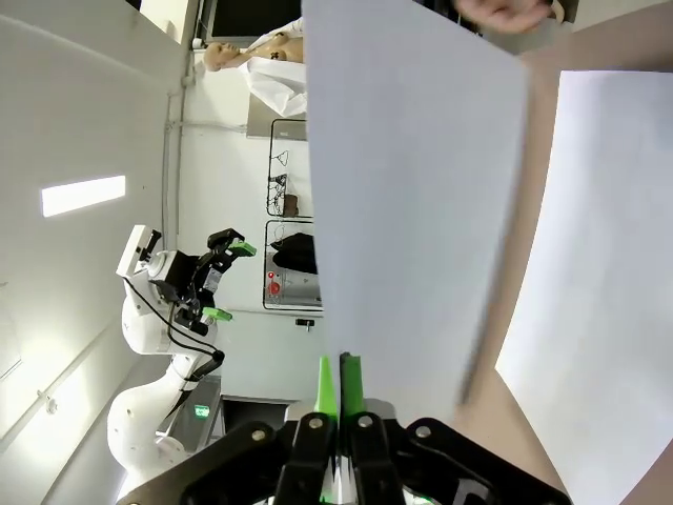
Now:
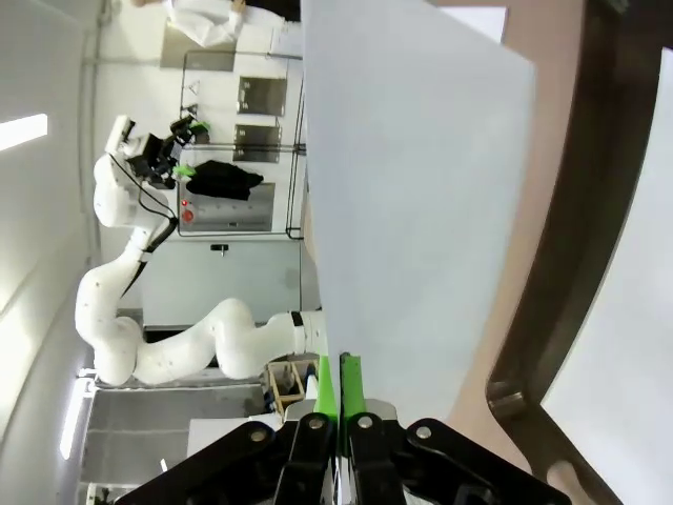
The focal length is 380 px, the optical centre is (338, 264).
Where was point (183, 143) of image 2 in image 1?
[222, 266]
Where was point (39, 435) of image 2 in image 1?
[90, 492]
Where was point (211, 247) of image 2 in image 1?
[297, 322]
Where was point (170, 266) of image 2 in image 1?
[253, 337]
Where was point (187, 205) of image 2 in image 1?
[274, 277]
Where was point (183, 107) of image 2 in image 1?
[271, 178]
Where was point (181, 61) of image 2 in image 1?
[268, 129]
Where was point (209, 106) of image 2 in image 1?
[299, 178]
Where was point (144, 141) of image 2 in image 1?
[170, 261]
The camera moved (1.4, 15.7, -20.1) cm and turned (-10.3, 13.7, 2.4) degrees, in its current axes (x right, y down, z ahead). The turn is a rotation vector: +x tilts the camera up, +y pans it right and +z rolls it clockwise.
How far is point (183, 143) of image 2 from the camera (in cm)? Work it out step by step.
Match in image 1: (222, 266)
Lens distortion: too large to triangulate
Depth by eye ≈ 65.9 cm
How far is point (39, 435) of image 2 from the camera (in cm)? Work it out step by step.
Match in image 1: (90, 492)
Lens distortion: too large to triangulate
Depth by eye ≈ 211.6 cm
